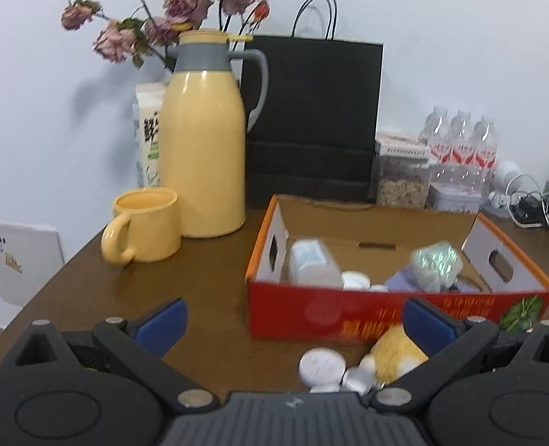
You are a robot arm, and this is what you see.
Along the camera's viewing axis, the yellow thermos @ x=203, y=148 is 47.0 centimetres out.
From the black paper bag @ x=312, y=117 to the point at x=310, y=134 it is 3.2 centimetres.
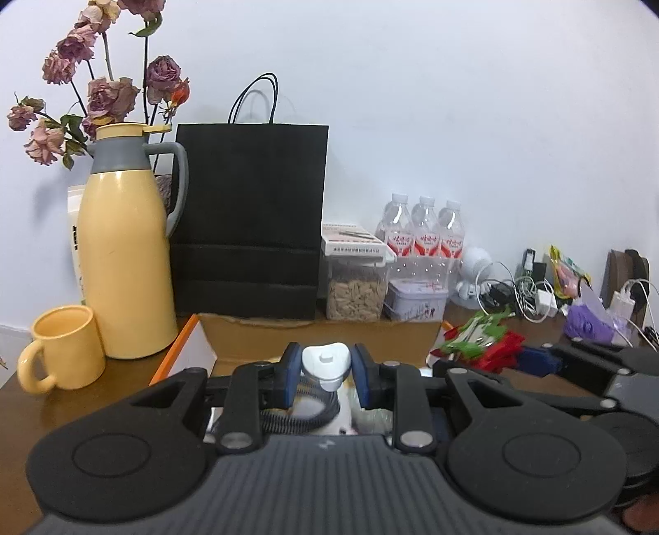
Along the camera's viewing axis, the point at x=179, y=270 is 48.0 centimetres out.
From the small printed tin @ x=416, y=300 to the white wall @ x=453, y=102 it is 44.2 centimetres.
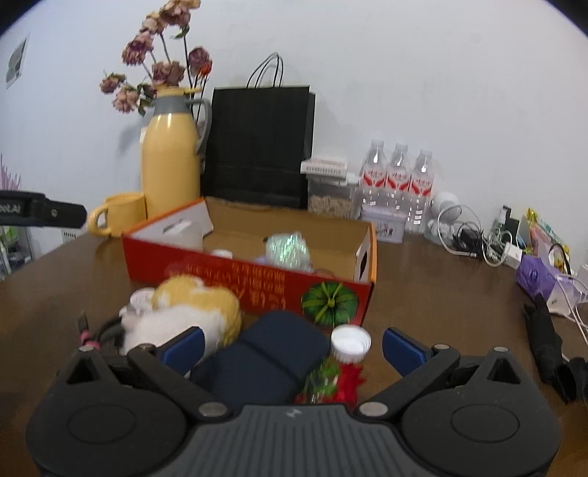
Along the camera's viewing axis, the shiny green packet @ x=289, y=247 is 36.0 centimetres out.
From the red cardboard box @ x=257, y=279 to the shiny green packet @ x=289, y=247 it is 8.9 centimetres.
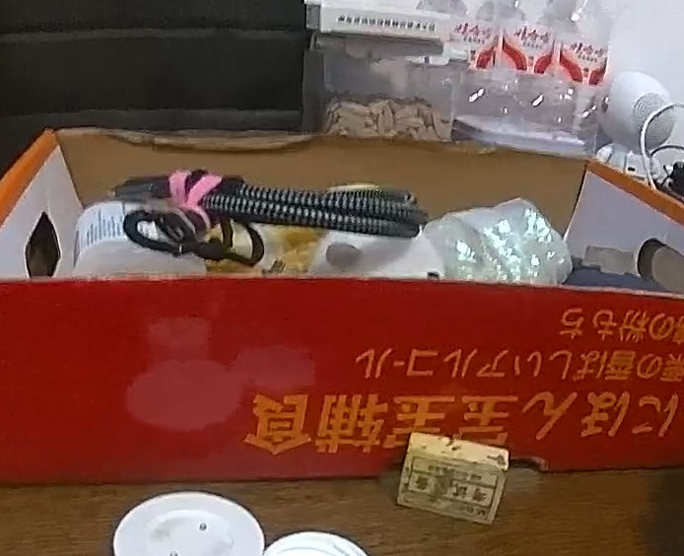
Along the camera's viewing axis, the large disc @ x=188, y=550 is 17.7 centimetres out.
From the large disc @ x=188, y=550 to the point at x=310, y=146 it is 28.0 centimetres.
